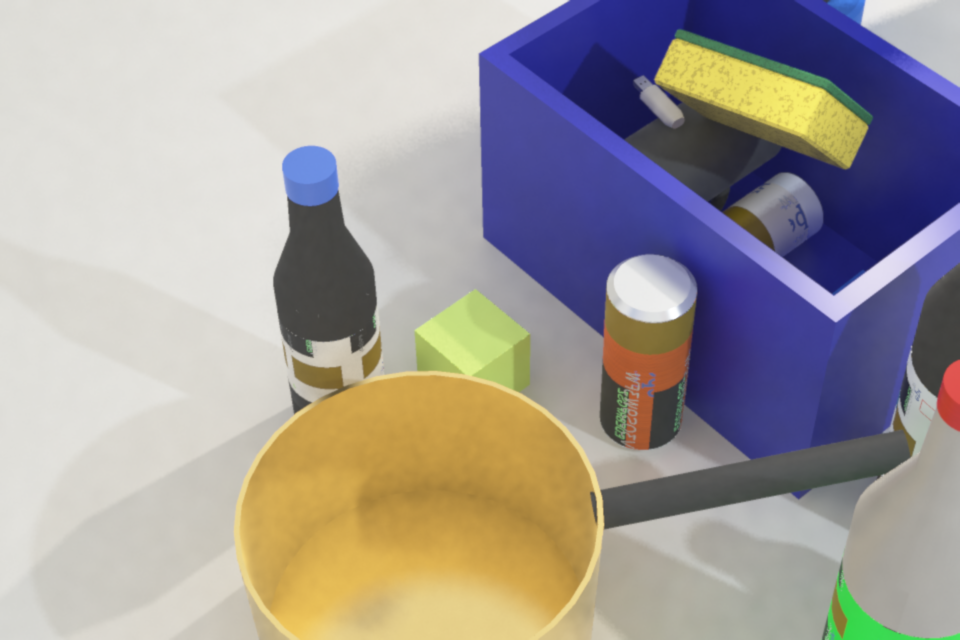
* **the can at (646, 351) / the plug at (659, 103) distance:** 8.1 inches
* **the can at (646, 351) depth (from camera):** 40.7 inches
* **the pot at (463, 512) distance from the cube at (475, 343):** 4.2 inches
* **the spot at (267, 231) / the spot at (478, 156) distance:** 6.6 inches
* **the plug at (659, 103) depth (from camera):** 45.6 inches
